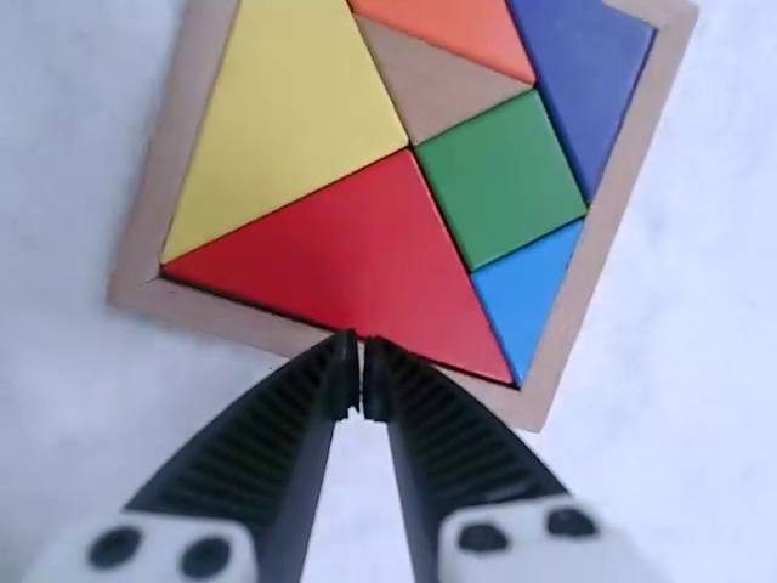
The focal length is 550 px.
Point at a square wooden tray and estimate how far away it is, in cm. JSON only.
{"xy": [170, 146], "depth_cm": 14.4}
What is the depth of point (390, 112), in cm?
14.7
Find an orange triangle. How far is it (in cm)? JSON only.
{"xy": [449, 26], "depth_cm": 14.6}
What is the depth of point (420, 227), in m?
0.150
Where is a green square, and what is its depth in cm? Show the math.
Location: (498, 176)
Edge pixels: (474, 117), (531, 241)
Apparent span = √((531 - 474)² + (241 - 117)²) = 136 px
Physical span ≈ 3.7 cm
Distance = focal length · physical span / apparent span = 550 · 3.7 / 136 = 15.0 cm
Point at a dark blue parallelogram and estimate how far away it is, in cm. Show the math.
Location: (583, 73)
Edge pixels: (546, 102), (642, 66)
Apparent span = √((642 - 546)² + (102 - 66)²) = 103 px
Physical span ≈ 2.9 cm
Distance = focal length · physical span / apparent span = 550 · 2.9 / 103 = 15.5 cm
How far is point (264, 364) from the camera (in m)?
0.153
